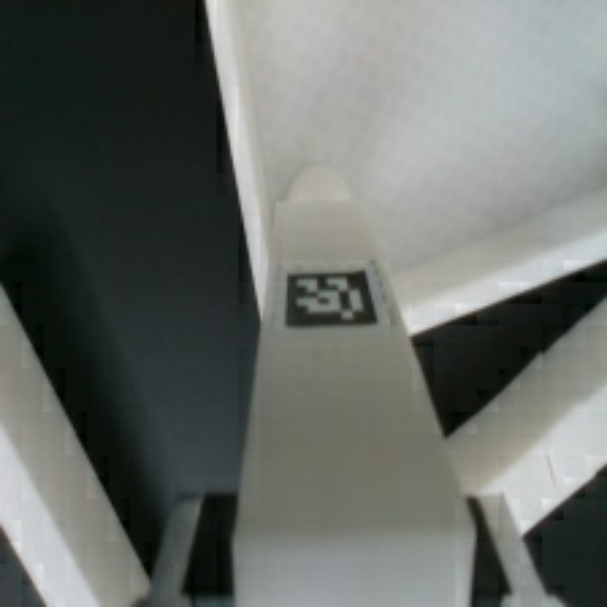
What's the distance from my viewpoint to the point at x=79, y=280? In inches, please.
around 7.8 in
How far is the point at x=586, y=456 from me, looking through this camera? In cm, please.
around 17.5 cm
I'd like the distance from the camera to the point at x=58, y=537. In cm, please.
around 18.8 cm
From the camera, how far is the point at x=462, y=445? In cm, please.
around 19.8 cm
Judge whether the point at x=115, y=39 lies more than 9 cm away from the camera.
yes
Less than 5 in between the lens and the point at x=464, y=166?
no
